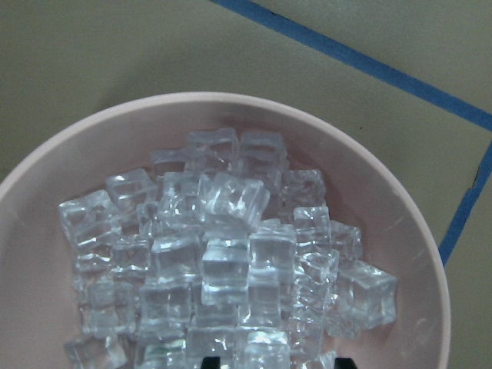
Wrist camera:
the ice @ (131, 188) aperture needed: 2 centimeters.
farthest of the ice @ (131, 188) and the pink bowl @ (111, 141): The ice.
